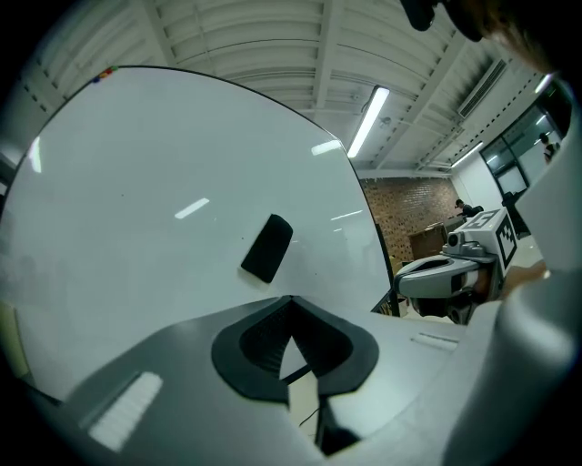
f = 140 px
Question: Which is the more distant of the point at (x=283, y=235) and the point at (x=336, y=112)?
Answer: the point at (x=336, y=112)

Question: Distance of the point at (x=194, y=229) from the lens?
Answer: ~7.1 inches

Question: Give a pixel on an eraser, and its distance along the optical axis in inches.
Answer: (x=267, y=248), 9.6 inches

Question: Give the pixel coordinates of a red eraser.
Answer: not in frame

